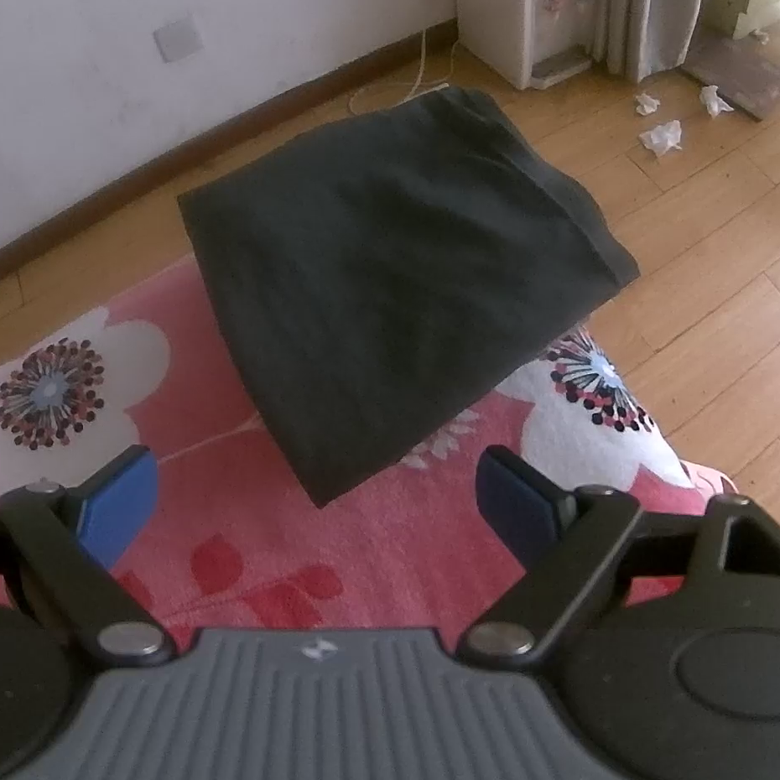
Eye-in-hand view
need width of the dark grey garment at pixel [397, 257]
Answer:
~26.0 cm.
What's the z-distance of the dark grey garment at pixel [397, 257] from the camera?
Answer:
~42.3 cm.
